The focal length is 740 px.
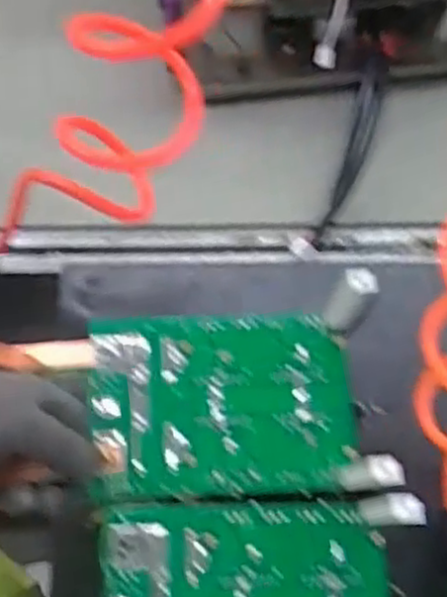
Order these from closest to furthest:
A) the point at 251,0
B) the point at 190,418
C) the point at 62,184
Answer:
the point at 62,184, the point at 190,418, the point at 251,0

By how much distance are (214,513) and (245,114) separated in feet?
1.28

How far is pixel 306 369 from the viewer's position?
0.48 meters

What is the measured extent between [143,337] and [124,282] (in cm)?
16.0

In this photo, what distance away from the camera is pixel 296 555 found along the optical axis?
1.480 ft

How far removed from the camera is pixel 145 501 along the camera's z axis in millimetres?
457

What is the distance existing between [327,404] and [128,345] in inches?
5.25

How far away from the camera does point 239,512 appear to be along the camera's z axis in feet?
1.50

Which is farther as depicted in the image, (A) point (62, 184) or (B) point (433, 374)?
(B) point (433, 374)

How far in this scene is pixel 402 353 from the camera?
2.124 ft

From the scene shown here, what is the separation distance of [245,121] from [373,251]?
0.17 m

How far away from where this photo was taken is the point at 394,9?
0.65 meters

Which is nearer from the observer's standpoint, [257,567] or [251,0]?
[257,567]

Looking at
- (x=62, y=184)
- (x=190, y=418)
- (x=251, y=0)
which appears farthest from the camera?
(x=251, y=0)

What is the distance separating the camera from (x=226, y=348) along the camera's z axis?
1.594ft

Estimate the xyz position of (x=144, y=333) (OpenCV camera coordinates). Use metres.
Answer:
(-0.052, 0.023, 0.485)

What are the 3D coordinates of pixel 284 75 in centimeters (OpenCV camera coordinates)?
(5.6, -20.6, 68.6)

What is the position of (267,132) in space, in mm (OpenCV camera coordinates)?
(40, -155, 690)

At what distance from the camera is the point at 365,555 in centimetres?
45.2

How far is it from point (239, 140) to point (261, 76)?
0.208 feet

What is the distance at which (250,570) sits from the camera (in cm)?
44.8

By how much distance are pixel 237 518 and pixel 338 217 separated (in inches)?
11.90
